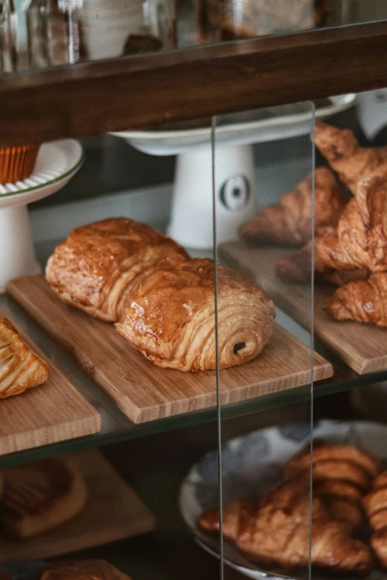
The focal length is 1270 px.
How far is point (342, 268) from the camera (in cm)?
105.0
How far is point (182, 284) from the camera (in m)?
1.030
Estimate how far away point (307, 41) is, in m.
0.886
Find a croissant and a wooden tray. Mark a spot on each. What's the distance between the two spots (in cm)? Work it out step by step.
Croissant: pixel (290, 532), depth ≈ 103.7 cm
Wooden tray: pixel (157, 381), depth ≈ 101.7 cm
Gap in the image plane ≈ 16.6 cm
Depth gap = 103.7 - 101.7 = 2.0 cm
Total distance = sqrt(gap in the image plane^2 + depth gap^2) = sqrt(16.6^2 + 2.0^2) = 16.7 cm
